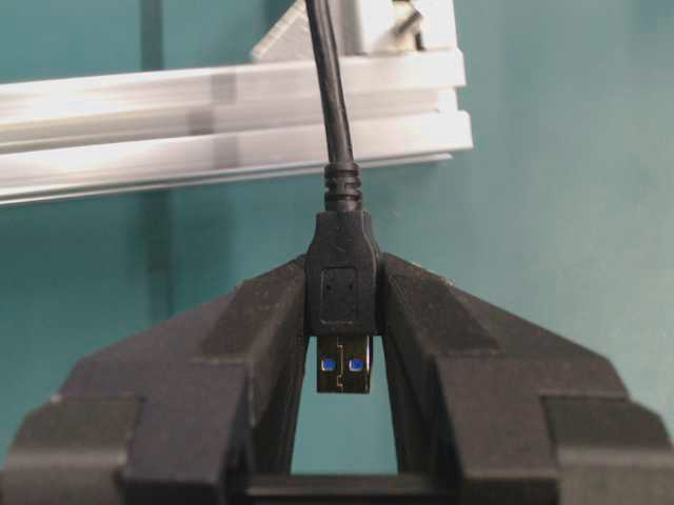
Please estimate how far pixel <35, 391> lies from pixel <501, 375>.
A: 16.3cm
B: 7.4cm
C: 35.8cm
A
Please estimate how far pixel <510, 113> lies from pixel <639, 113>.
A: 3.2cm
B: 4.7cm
B
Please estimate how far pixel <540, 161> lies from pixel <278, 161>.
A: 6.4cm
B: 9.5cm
B
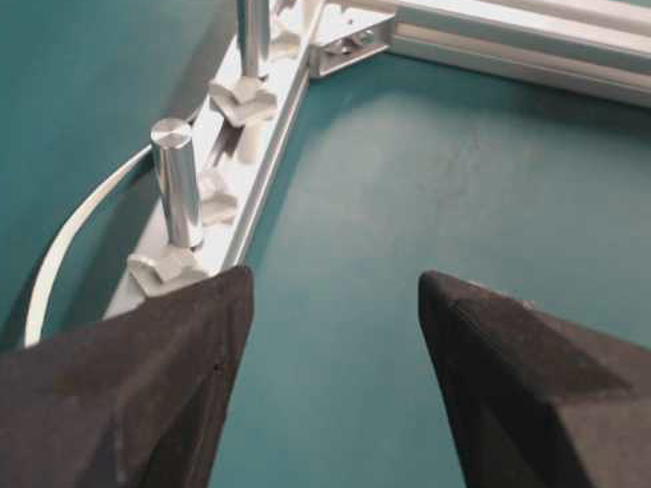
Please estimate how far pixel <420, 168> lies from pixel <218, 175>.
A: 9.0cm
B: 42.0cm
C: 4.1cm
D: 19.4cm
A
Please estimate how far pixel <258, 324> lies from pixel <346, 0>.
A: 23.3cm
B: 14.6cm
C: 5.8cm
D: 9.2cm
B
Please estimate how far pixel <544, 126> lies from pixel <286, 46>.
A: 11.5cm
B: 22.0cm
A
